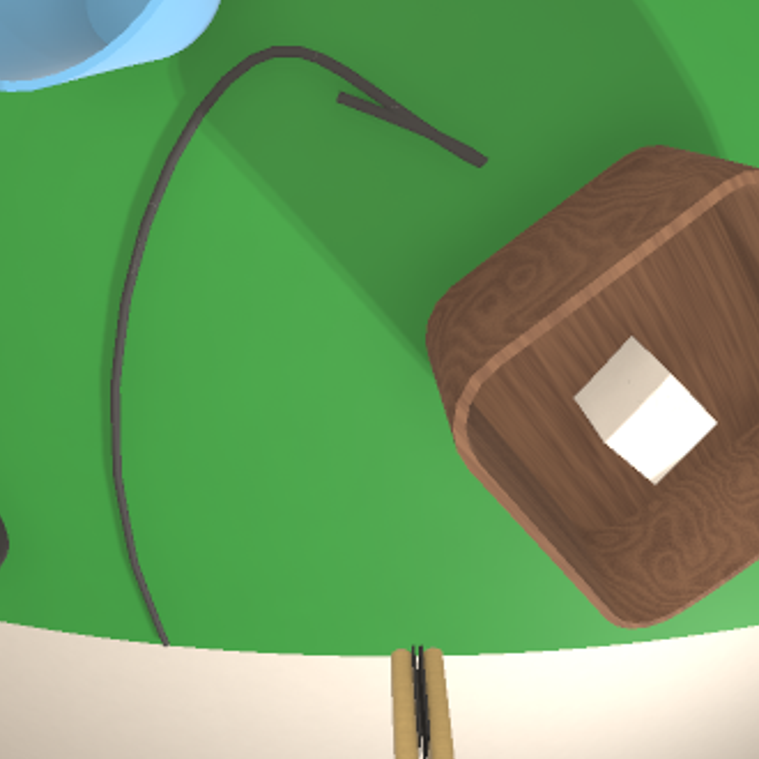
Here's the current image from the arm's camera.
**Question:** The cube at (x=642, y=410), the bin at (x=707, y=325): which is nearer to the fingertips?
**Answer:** The cube

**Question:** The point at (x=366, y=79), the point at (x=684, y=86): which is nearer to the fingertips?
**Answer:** The point at (x=366, y=79)

